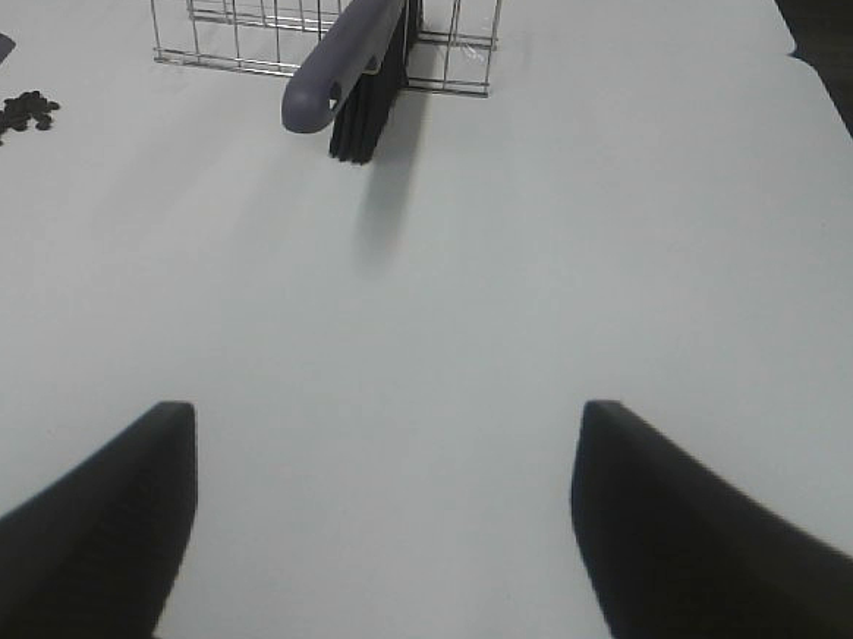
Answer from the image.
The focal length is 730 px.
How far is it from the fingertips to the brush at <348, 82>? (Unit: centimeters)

34.0 cm.

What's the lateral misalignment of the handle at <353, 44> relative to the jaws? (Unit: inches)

Left by 0.5 in.

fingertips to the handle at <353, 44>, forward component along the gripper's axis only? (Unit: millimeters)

371 mm.

